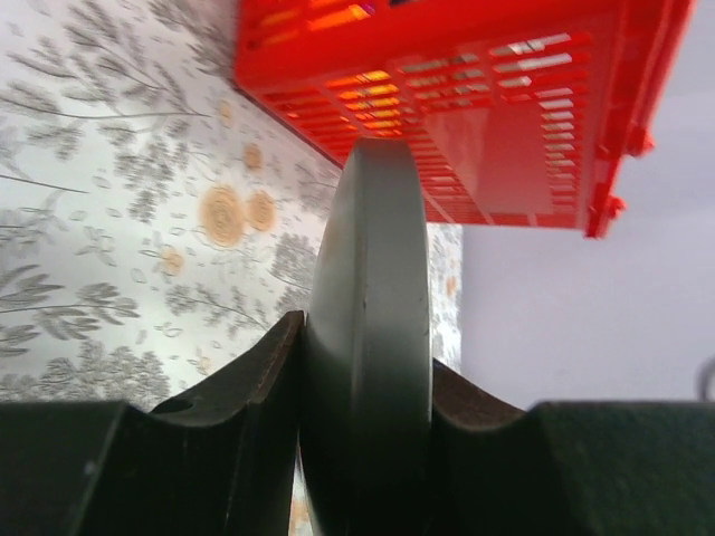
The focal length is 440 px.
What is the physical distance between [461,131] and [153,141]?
7.81 inches

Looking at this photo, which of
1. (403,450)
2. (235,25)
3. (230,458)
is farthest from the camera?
(235,25)

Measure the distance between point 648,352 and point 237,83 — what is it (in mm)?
863

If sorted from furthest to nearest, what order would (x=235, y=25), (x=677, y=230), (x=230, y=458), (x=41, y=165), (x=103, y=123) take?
(x=677, y=230)
(x=235, y=25)
(x=103, y=123)
(x=41, y=165)
(x=230, y=458)

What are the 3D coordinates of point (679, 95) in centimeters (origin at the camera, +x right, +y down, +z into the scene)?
(63.7, -34.0, 83.3)

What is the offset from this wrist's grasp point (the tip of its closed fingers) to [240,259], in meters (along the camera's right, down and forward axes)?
(-0.072, -0.026, 0.149)

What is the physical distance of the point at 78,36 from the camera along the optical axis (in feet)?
0.654

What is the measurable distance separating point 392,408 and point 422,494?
0.015m

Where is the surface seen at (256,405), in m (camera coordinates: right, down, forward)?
(-0.015, 0.022, 0.072)

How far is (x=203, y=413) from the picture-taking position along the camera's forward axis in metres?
0.068

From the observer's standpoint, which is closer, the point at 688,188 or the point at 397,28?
the point at 397,28

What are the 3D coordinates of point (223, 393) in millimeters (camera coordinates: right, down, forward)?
(-23, 22, 80)

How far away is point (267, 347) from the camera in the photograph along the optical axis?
0.109 meters

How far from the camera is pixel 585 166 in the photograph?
32.0 cm

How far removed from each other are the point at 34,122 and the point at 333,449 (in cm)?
19.0

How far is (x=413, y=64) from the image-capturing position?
0.755 ft

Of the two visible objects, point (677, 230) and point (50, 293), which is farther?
point (677, 230)

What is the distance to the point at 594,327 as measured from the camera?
0.851 m

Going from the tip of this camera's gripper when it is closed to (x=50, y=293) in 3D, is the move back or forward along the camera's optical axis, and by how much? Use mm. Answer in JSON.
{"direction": "forward", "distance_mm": 38}

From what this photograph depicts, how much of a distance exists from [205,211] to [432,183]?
0.778ft

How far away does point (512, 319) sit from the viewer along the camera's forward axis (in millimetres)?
919

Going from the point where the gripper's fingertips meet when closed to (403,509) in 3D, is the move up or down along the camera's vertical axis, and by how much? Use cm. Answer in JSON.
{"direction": "down", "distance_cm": 2.3}

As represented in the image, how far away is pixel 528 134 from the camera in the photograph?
0.960 ft

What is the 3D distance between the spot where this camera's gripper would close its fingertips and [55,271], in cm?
13.4

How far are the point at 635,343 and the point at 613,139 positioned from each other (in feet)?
2.320

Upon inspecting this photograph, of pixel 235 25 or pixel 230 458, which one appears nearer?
pixel 230 458

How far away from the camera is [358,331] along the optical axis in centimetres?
7.7
